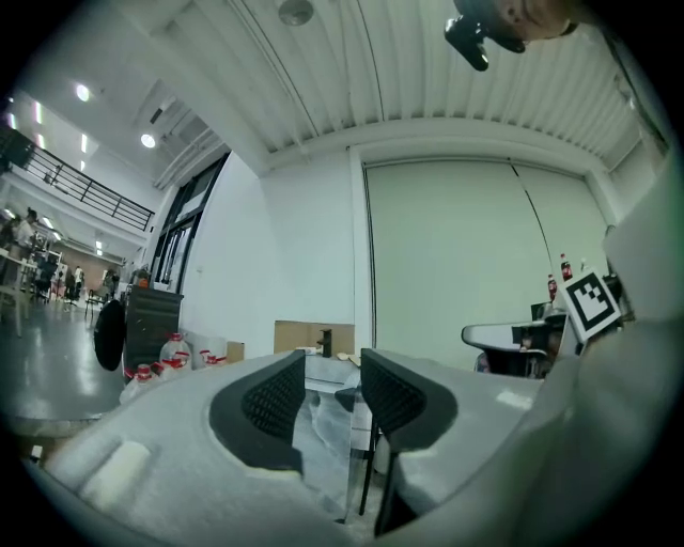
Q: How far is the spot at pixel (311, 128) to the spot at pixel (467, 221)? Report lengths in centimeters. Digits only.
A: 181.4
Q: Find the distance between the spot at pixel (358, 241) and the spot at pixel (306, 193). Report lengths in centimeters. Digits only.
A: 76.7
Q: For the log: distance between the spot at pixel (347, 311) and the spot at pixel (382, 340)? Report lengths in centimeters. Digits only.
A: 36.9
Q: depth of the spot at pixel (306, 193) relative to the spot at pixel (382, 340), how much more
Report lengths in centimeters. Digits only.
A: 30.4
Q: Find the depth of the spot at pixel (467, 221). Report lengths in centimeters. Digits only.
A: 114.5
